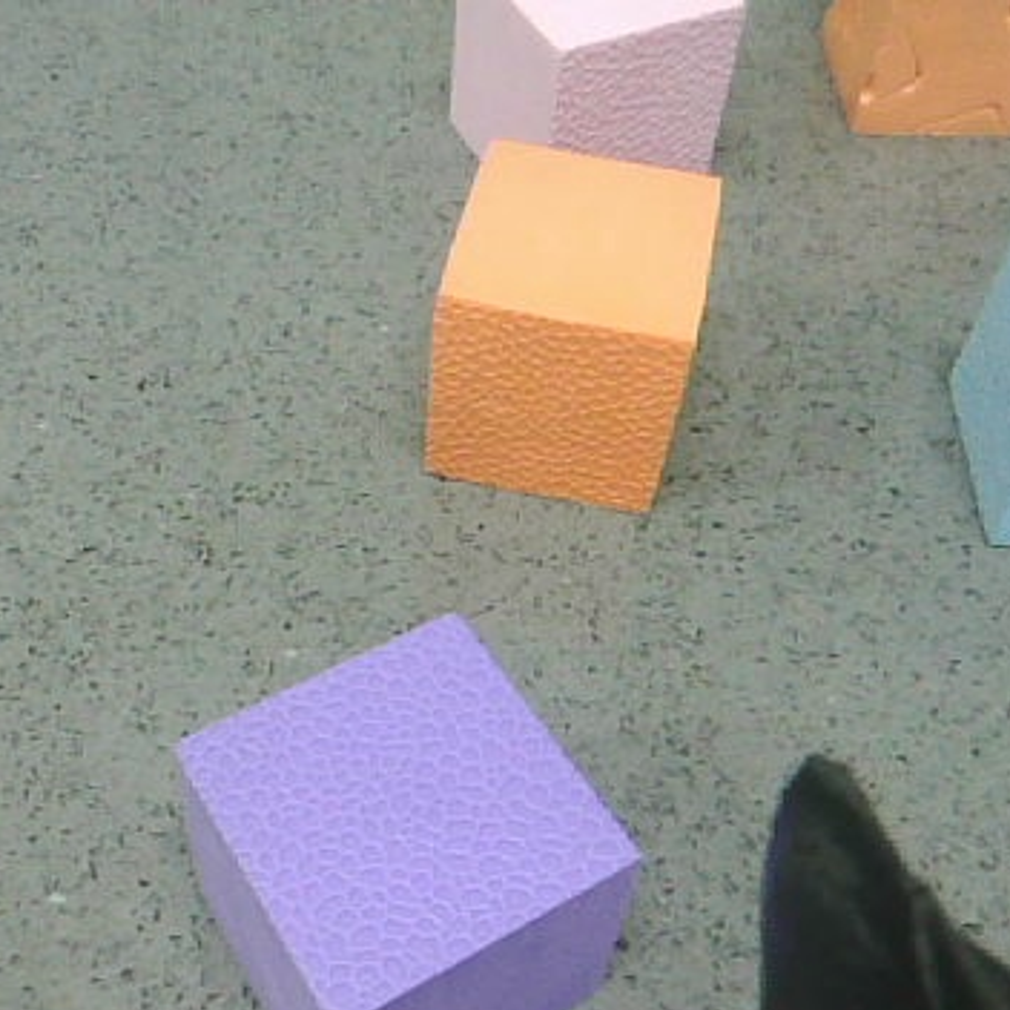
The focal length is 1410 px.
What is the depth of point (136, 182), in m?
0.437
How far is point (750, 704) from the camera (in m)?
0.326
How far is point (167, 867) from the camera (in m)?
0.298
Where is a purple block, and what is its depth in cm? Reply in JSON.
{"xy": [417, 873], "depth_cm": 23.4}
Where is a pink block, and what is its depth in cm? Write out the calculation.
Pixel: (612, 78)
Edges: (456, 69), (728, 86)
Size in pixels = sqrt((728 - 456)^2 + (86 - 69)^2) = 273 px
Real size: about 8.1 cm
Distance = focal length * real size / size in pixels = 1410 * 8.1 / 273 = 41.8 cm
